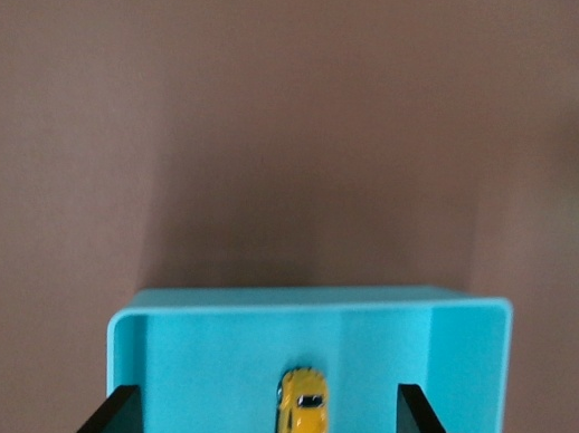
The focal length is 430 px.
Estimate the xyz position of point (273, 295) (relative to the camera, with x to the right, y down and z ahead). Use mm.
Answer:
(-13, 66, 359)

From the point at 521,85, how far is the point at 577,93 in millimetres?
84

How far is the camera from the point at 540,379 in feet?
1.68

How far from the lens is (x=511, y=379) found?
49.6cm

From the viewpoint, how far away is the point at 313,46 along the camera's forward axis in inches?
15.95

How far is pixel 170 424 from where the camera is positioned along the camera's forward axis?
381mm

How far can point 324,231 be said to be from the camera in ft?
1.37

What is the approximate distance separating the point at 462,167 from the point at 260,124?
0.730 ft

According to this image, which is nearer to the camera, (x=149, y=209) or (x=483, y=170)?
(x=149, y=209)

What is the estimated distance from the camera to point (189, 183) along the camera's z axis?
0.38 metres

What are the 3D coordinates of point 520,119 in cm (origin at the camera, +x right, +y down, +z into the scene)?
(25.8, -10.8, 47.9)

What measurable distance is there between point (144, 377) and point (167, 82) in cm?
25.4

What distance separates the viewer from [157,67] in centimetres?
36.6

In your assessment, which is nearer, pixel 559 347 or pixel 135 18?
pixel 135 18

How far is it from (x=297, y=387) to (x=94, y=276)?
0.20 m

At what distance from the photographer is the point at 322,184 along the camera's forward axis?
1.361 ft

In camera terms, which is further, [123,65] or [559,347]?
[559,347]

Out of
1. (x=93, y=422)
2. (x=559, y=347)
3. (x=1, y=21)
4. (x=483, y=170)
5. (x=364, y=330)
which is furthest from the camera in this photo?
(x=559, y=347)

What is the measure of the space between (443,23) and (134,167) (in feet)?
1.10

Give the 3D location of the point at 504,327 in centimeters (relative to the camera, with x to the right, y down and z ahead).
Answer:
(19.2, 9.9, 37.8)

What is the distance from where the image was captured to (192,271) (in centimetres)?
38.3

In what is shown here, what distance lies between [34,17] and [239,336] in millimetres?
309

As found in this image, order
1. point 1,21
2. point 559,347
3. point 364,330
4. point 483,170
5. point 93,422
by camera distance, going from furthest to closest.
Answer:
point 559,347 > point 483,170 > point 364,330 > point 1,21 > point 93,422
